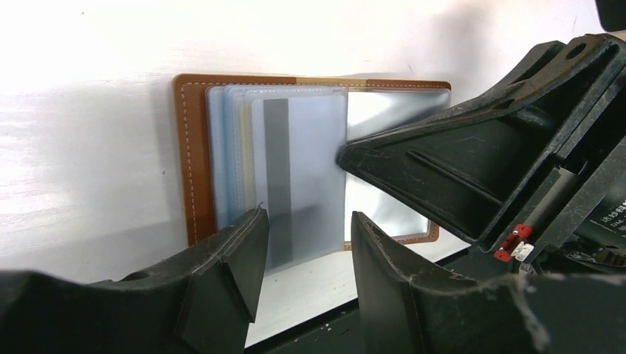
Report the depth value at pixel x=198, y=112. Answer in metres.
0.137 metres
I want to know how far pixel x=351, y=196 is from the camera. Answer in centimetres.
19.7 centimetres
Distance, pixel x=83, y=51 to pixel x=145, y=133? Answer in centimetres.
3.4 centimetres
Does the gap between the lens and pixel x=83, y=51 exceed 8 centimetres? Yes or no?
Yes
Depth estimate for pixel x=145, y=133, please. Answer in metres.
0.128 metres
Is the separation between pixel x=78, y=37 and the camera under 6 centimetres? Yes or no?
No
